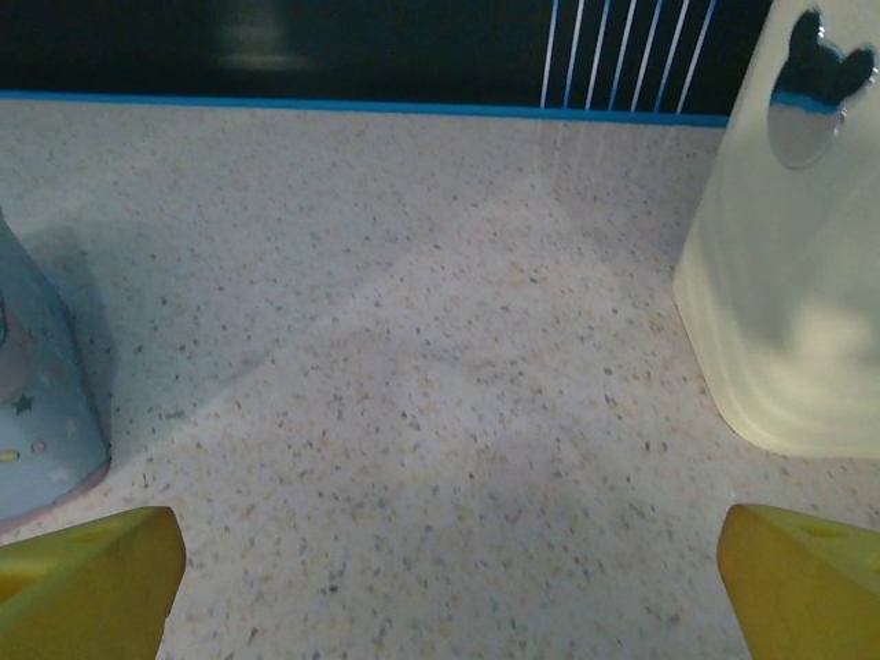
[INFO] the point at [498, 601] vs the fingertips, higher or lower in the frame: Lower.
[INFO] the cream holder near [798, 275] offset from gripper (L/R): 11.9cm right.
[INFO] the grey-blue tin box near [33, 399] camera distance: 17.8cm.
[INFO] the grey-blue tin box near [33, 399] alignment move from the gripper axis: 13.8cm left; 2.6cm down.
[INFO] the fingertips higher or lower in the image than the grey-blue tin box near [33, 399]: Lower.
